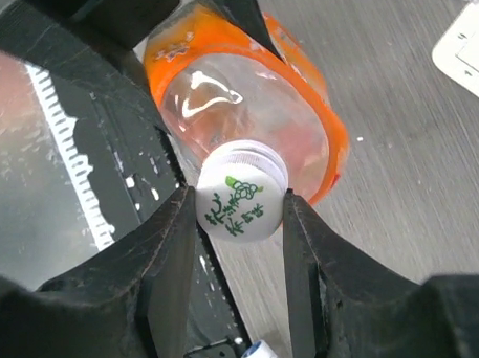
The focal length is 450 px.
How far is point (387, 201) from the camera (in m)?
0.448
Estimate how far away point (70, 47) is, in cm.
17.1
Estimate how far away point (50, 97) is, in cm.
54.0
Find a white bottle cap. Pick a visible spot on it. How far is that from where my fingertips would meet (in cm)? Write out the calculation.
Where the fingertips would meet: pixel (238, 198), depth ≈ 14.9 cm
White bottle cap: pixel (243, 177), depth ≈ 14.0 cm
Forward = object depth - fingertip depth = 14.0 - 14.9 = -0.9 cm
Right of the fingertips ≈ 0.2 cm
Down from the fingertips ≈ -0.7 cm
Straight-line distance = sqrt(forward^2 + right^2 + down^2) = sqrt((-0.9)^2 + 0.2^2 + (-0.7)^2) = 1.2 cm
